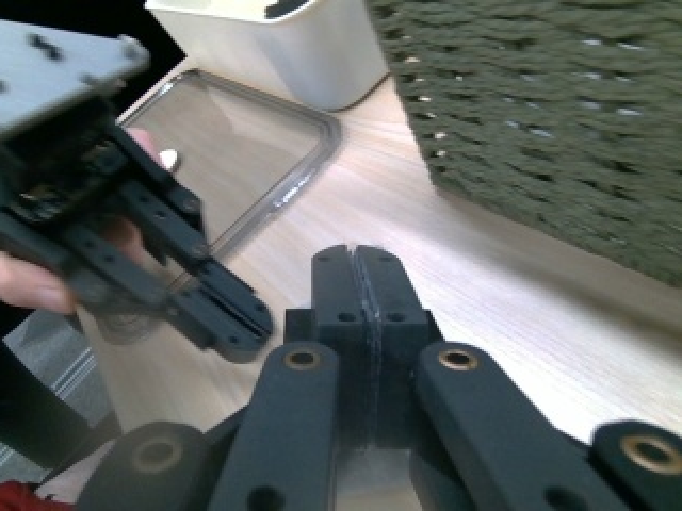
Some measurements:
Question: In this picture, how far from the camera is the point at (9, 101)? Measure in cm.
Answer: 14.0 centimeters

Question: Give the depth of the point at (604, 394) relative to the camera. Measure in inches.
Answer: 6.1 inches

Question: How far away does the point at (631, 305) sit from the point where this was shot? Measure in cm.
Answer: 16.7 centimeters

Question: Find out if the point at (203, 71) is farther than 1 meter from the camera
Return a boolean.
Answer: false

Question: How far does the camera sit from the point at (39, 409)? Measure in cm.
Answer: 44.4 centimeters

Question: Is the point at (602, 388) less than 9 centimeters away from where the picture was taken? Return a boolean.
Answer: false

